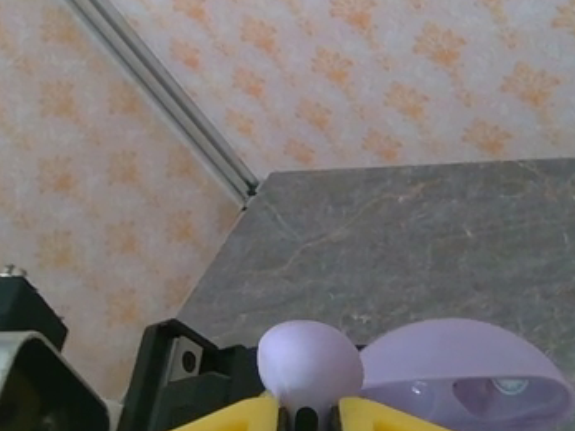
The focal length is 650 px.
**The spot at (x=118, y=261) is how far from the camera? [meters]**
0.888 meters

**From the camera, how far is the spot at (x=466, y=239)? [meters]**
0.654 meters

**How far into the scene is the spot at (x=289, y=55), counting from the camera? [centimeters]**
74.8 centimeters

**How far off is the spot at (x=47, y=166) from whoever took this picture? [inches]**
32.1 inches

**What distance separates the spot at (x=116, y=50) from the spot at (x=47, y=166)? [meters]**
0.181 meters

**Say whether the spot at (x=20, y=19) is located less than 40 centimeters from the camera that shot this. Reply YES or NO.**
NO

